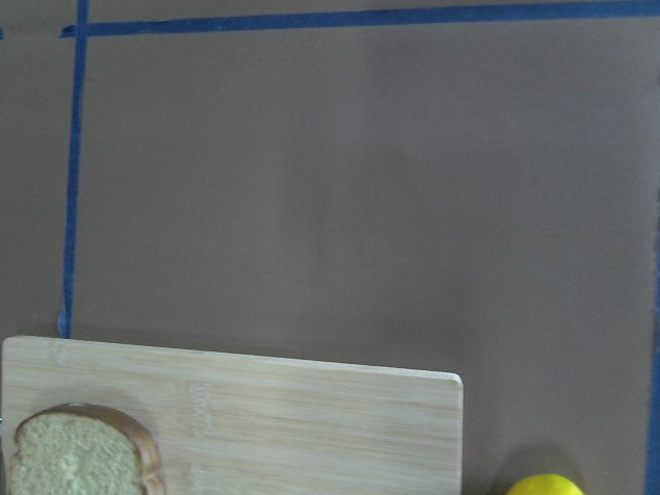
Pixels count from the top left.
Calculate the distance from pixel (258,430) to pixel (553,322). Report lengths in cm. 20.4 centimeters.
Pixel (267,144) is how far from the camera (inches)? 13.3 inches.
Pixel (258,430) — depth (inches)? 12.8 inches.
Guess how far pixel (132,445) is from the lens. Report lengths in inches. 12.5 inches.
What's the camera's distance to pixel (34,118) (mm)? 378 millimeters.
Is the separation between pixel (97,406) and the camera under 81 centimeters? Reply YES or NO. YES.
